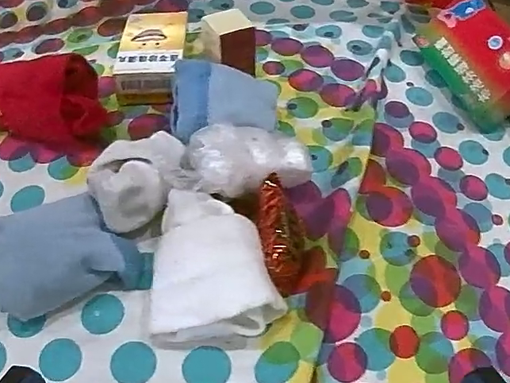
Prompt: To reach the red-green box at x=481, y=64, which way would the white sock at x=208, y=279 need to slide across the image, right or left?
A) right
B) left
Response: A

Prompt: To bring the white sock at x=208, y=279 to the grey sock at x=128, y=187, is the motion to the right or to the left in the image?
A) left
B) right
Response: A

Prompt: If the fingers spread to 4.1 centimetres, is the white sock at x=208, y=279 narrow enough for them?
A) Yes
B) No
Response: B

Prompt: To bring the white sock at x=208, y=279 over to the grey sock at x=128, y=187, does the robot need to move it down or up in the image?
A) up
B) down
Response: A

Prompt: does moving the red-green box at x=481, y=64 to the white sock at x=208, y=279 mean bringing it closer to the camera or farther from the camera?
A) farther
B) closer
Response: B

Prompt: The grey sock at x=128, y=187 doesn't move. Which direction in the frame, up or down, does the red-green box at x=481, y=64 have to travel to reach it?
A) up
B) down
Response: B

